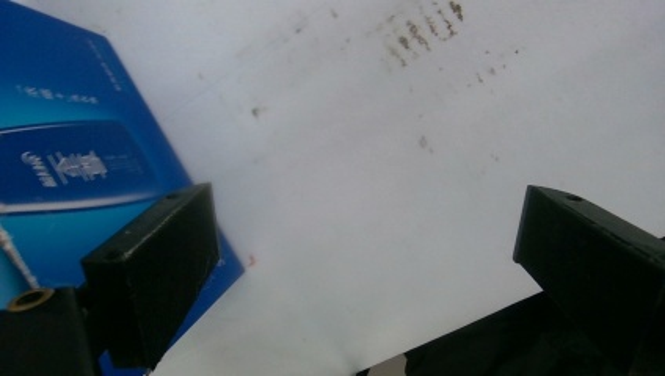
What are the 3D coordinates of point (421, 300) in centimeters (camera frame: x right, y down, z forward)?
(7.9, 10.0, 30.4)

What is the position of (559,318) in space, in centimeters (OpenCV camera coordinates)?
(27.3, 15.8, 40.7)

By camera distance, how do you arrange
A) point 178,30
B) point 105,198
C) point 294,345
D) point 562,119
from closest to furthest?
point 105,198, point 562,119, point 178,30, point 294,345

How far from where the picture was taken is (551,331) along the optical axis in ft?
1.329

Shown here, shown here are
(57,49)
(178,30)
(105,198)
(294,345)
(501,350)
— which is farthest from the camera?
(501,350)

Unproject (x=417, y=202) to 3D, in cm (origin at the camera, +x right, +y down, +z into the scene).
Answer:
(7.2, 1.2, 29.0)

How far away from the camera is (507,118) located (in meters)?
0.270

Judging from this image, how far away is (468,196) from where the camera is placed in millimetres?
284

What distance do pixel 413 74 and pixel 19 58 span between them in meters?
0.264

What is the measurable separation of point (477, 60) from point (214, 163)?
0.779 feet

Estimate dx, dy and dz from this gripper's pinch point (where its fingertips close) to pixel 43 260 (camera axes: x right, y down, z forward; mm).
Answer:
(-147, 27, 47)

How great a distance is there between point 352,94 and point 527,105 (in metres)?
0.139

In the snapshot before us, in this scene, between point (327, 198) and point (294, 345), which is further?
point (294, 345)

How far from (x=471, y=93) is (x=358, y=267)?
175mm

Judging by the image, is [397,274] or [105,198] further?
[397,274]

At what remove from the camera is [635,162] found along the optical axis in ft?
0.861

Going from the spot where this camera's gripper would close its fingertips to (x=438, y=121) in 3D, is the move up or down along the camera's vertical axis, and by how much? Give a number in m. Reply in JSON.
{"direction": "up", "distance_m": 0.062}

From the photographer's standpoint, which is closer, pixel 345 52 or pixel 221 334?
pixel 345 52

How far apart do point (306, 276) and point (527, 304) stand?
0.951 ft

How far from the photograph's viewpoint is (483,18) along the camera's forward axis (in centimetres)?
26.0

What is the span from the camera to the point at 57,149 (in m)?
0.196

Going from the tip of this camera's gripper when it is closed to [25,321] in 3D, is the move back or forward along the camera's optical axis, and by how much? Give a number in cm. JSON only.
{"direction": "back", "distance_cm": 5.9}

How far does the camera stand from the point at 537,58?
0.852 feet

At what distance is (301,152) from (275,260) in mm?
104

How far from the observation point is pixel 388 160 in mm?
287

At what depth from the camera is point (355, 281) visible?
0.309 metres

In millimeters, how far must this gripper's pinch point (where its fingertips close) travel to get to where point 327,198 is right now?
186
